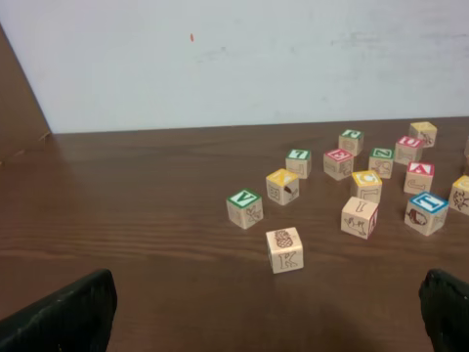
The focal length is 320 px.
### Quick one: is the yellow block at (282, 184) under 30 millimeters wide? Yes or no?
no

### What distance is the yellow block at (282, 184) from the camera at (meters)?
Looks like 0.382 meters.

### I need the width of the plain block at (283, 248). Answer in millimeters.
I'd estimate 31 millimeters.

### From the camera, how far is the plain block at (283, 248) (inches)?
Maybe 11.5 inches.

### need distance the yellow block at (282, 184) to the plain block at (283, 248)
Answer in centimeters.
Straight line: 10.6 centimeters.

